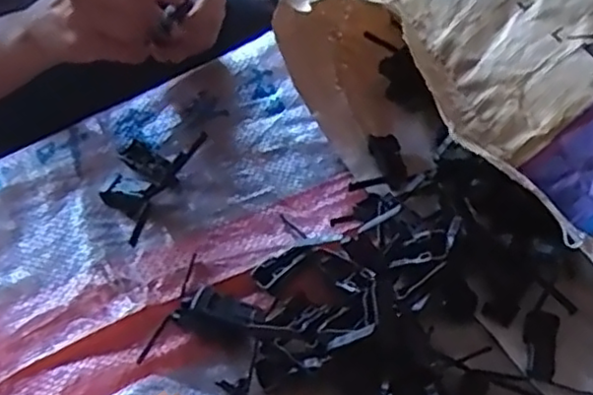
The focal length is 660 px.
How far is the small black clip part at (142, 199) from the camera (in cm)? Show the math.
Endpoints: (205, 132), (129, 244)
Actual span ≈ 10.0 cm
Span in pixels = √((205 − 129)² + (244 − 132)²) = 135 px
Distance = focal length × actual span ÷ span in pixels = 660 × 10.0 ÷ 135 = 48.9 cm
